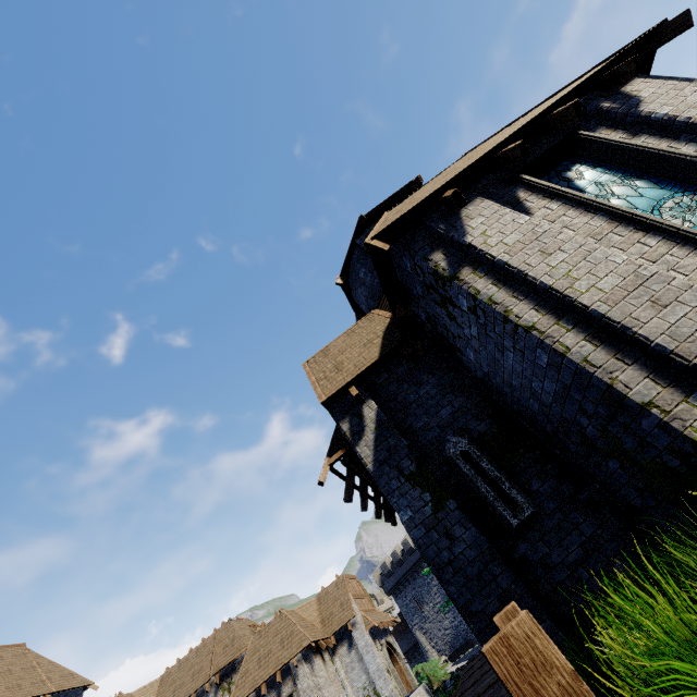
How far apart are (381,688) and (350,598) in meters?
5.48

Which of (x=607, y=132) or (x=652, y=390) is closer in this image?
(x=652, y=390)

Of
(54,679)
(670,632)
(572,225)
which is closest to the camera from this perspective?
(670,632)

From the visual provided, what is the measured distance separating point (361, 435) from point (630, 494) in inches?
184

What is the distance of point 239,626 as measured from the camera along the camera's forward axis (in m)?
30.2

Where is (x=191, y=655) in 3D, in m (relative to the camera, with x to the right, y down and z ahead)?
(-13.51, 26.32, 29.92)

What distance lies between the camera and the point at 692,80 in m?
6.20

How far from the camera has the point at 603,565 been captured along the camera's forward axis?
5.36m

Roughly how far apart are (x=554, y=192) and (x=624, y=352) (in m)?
3.16

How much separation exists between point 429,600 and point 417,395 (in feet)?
154

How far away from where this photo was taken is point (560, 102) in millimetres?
6395

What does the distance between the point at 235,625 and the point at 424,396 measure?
111 ft

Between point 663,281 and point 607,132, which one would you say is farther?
point 607,132

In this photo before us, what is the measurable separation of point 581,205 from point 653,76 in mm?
3730

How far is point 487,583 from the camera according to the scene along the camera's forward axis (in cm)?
557

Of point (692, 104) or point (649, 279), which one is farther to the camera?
point (692, 104)

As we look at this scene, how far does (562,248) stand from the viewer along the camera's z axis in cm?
494

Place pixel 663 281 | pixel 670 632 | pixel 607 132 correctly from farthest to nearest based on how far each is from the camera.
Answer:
1. pixel 607 132
2. pixel 663 281
3. pixel 670 632

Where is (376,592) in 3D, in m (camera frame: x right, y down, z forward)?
(4.51, 39.75, 56.66)

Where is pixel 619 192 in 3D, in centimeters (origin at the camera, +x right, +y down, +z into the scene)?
(438, -253, 564)

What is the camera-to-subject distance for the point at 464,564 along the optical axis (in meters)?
5.80

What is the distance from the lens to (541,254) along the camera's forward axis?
197 inches

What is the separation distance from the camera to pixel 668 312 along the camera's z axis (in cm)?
396
